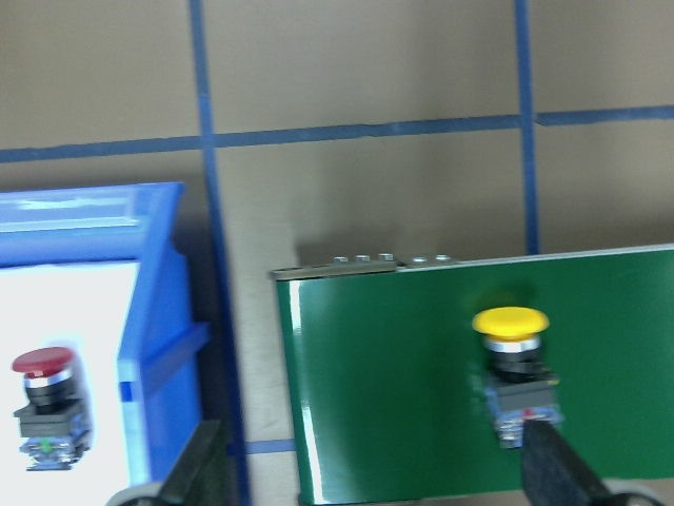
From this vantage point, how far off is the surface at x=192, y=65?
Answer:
358 mm
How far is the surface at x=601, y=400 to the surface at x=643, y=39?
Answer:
264 mm
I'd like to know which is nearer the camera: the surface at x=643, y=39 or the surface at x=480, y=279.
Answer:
The surface at x=480, y=279
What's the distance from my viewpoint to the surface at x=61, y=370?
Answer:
329 mm
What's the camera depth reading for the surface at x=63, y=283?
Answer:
349 mm
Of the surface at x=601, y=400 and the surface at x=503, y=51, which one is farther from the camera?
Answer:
The surface at x=503, y=51
